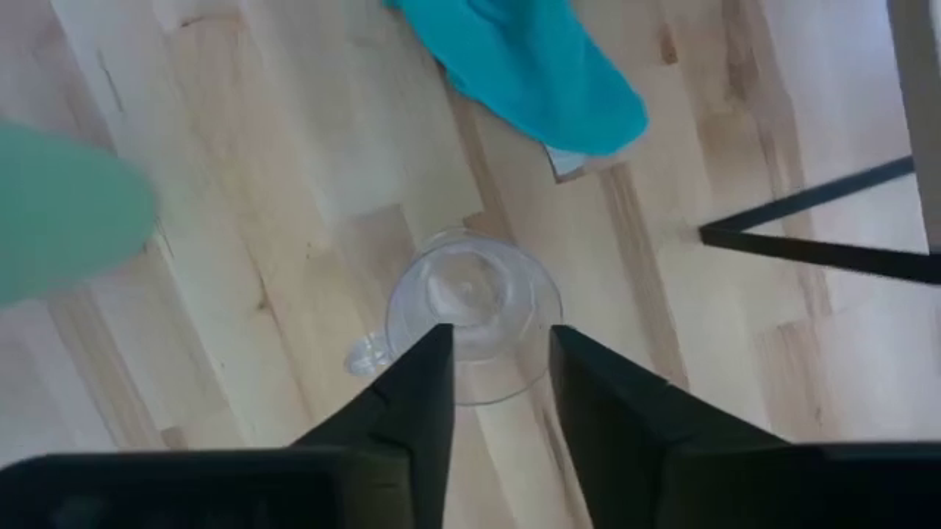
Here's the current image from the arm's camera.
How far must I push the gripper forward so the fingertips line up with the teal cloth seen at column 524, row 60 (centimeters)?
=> about 15.4 cm
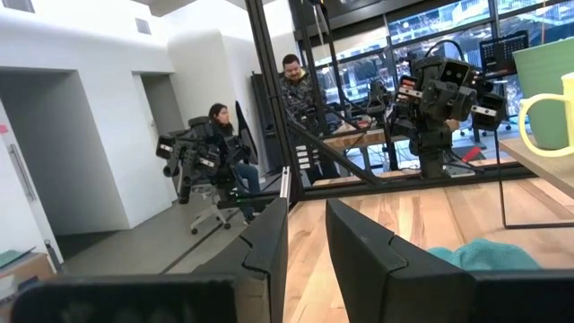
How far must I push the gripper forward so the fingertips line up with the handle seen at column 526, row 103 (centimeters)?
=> about 17.4 cm
